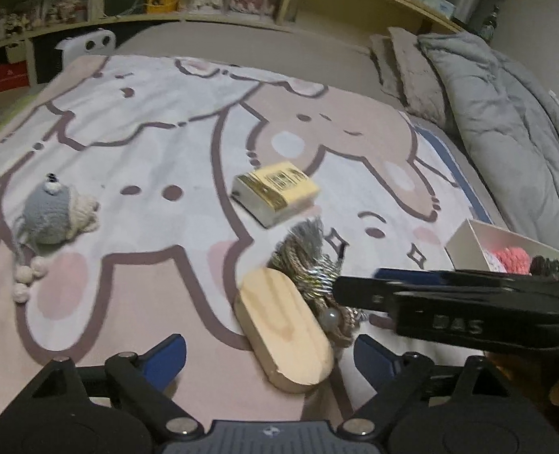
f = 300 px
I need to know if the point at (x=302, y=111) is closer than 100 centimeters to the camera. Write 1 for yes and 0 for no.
1
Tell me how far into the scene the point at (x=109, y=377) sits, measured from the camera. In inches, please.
3.0
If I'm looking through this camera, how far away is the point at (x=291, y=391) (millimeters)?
175
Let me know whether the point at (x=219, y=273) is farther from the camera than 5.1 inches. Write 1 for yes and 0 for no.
1
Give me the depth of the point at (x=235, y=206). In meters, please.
0.284
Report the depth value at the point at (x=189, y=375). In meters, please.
0.166
